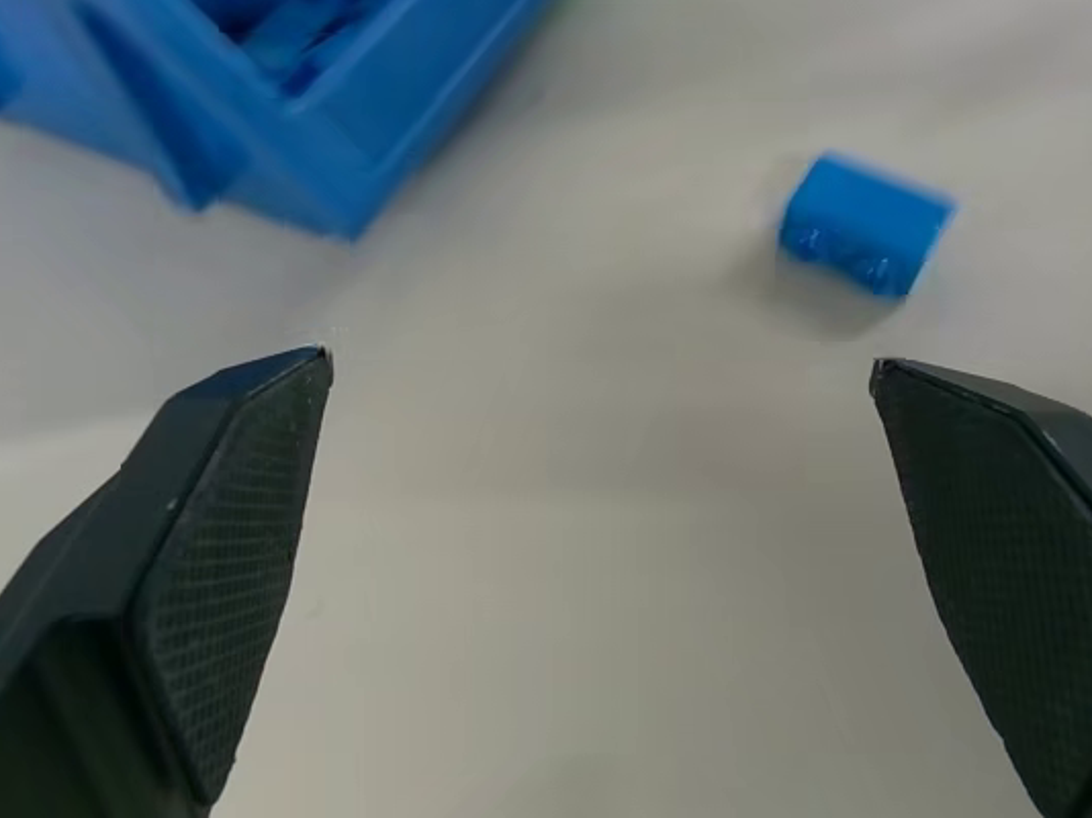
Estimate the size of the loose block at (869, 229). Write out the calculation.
Physical span ≈ 3.2 cm
Edges: (791, 195), (928, 255)
Span in pixels = √((928 − 791)² + (255 − 195)²) = 150 px
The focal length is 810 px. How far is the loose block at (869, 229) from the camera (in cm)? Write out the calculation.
Distance from the camera = focal length × physical span / span in pixels = 810 × 3.2 / 150 = 17.3 cm
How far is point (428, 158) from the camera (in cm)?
22.7
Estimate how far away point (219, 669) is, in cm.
6.8
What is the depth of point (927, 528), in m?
0.089
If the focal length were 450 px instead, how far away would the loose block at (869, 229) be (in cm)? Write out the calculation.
Distance from the camera = focal length × physical span / span in pixels = 450 × 3.2 / 150 = 9.6 cm
